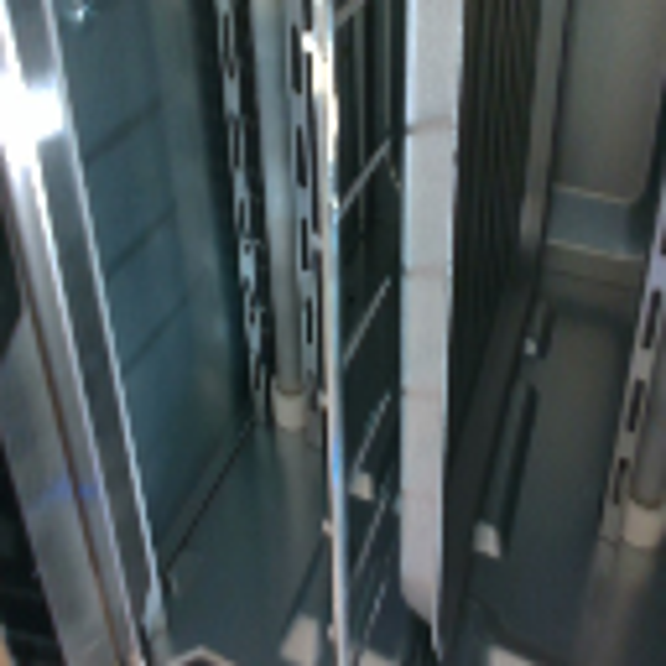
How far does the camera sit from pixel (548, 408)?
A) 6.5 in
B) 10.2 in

B

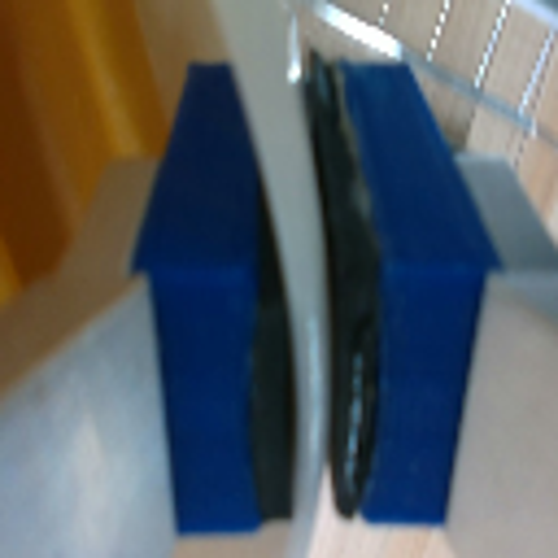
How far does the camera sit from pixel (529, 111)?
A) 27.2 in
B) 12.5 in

B

